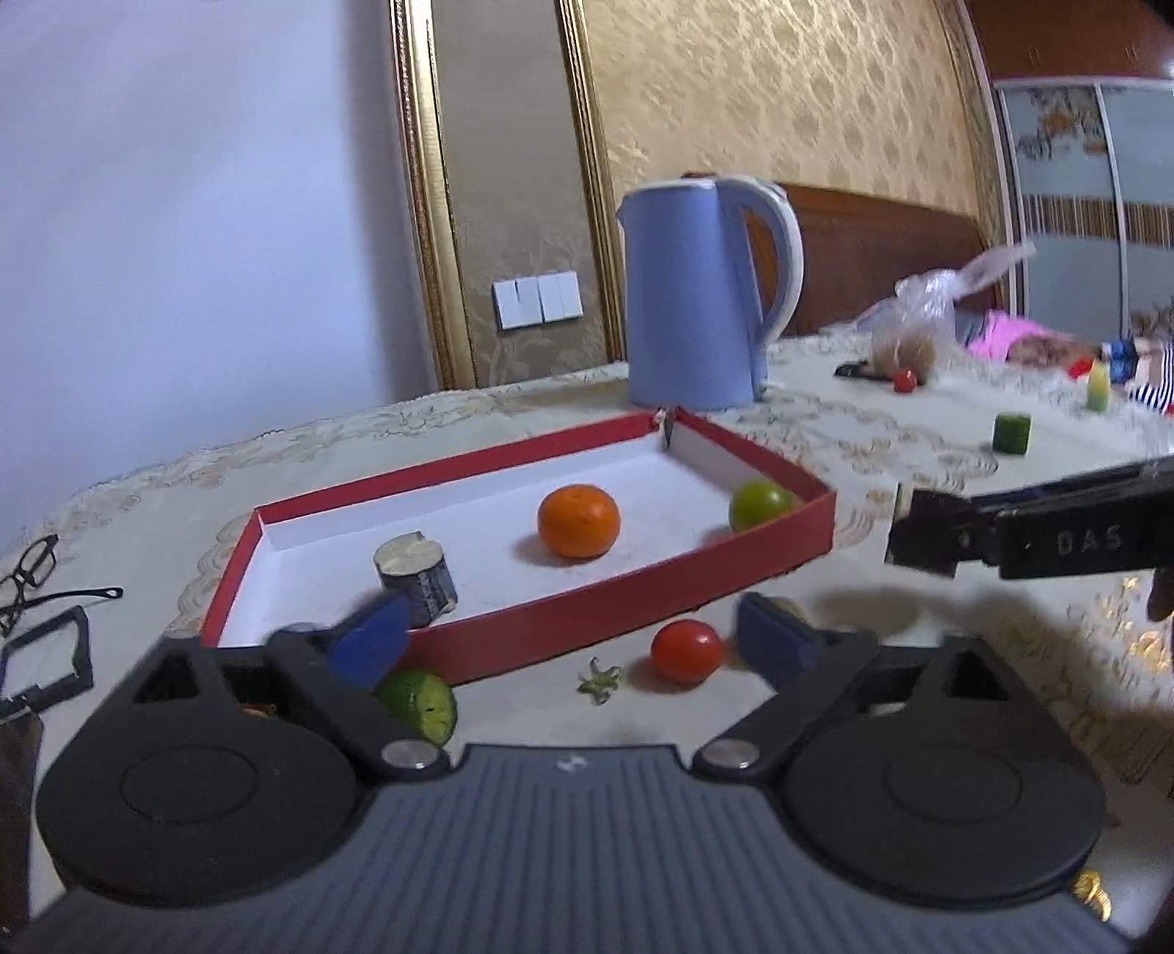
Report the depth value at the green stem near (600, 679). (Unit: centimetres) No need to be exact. 20 centimetres
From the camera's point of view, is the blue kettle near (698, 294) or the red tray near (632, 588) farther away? the blue kettle
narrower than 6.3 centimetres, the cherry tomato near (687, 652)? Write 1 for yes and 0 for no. 1
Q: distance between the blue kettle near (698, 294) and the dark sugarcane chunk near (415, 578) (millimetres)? 386 millimetres
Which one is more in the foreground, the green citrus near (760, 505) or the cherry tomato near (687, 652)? the cherry tomato
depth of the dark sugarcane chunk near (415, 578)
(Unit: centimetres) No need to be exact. 24 centimetres
